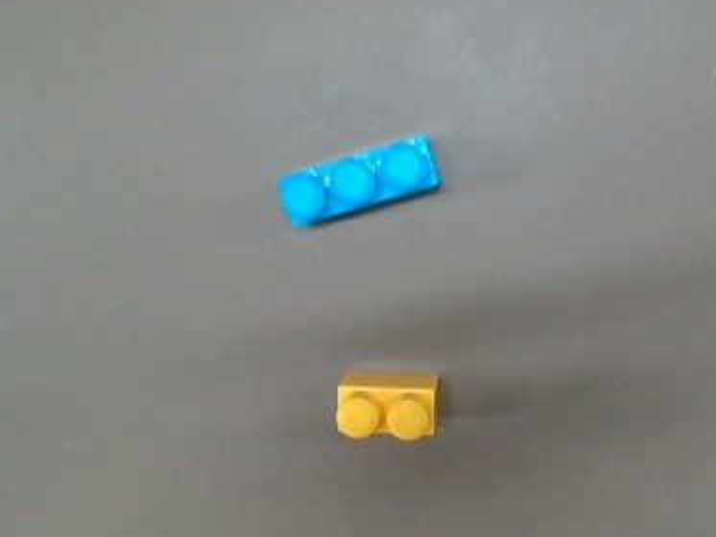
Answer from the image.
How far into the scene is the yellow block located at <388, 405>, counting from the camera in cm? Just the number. 47.5
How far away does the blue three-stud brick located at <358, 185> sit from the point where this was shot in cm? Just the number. 44.8
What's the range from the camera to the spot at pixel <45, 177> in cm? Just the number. 52.5
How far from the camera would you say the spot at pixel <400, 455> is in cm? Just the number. 51.5
